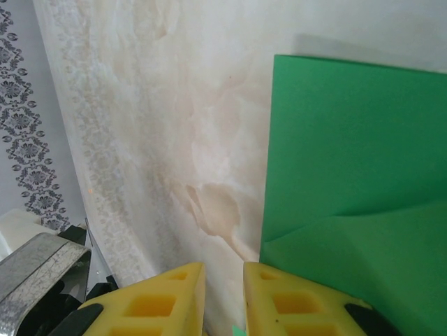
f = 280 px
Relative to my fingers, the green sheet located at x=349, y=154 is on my right.
